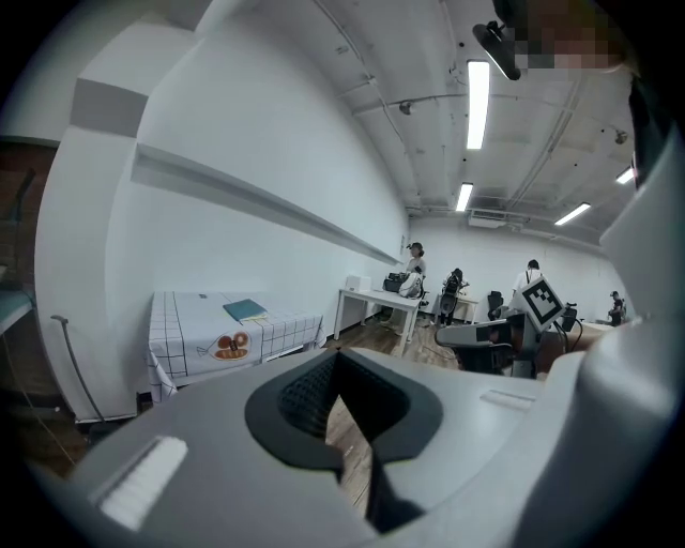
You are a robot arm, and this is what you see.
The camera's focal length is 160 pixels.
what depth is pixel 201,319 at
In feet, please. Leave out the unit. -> 1.7
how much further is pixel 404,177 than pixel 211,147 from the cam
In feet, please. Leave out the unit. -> 7.2
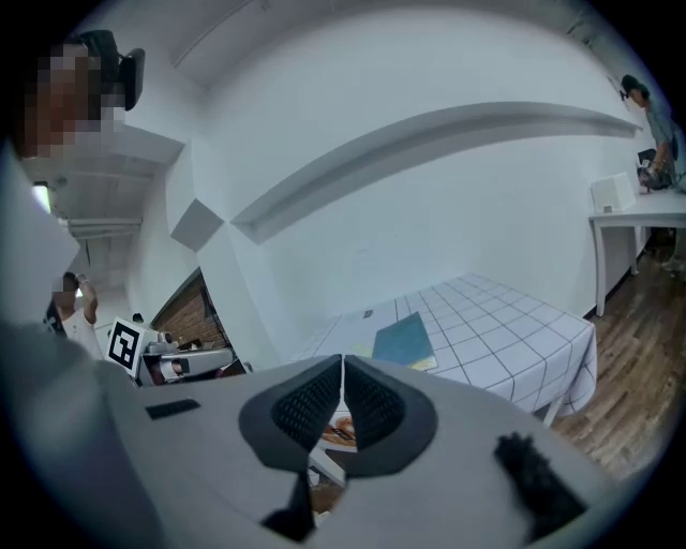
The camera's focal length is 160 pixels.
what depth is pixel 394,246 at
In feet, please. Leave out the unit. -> 2.4
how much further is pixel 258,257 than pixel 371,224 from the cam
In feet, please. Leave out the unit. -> 0.5
